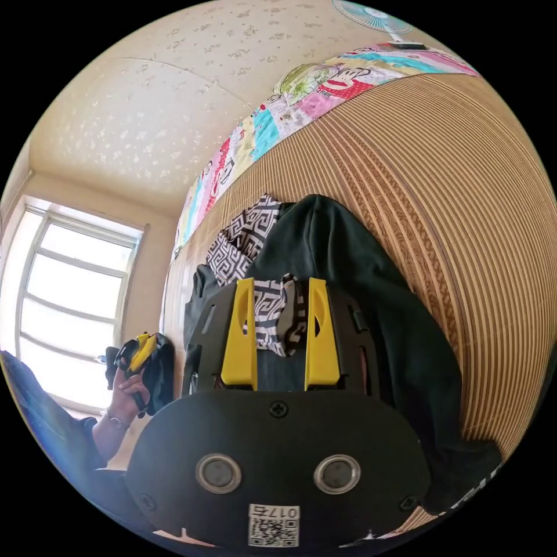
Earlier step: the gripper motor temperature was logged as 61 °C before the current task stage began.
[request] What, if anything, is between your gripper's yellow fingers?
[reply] Fabric with an angular maze-like pattern
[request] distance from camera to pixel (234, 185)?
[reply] 0.367 m
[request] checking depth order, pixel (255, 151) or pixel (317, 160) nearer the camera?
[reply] pixel (317, 160)
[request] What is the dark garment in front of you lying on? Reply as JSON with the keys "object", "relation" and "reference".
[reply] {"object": "dark garment", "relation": "on", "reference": "brown striped mat"}
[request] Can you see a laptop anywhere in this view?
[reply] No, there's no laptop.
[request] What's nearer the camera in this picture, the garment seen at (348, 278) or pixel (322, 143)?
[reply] the garment seen at (348, 278)
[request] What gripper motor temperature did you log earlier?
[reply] The gripper motor temperature I logged was 61 °C.
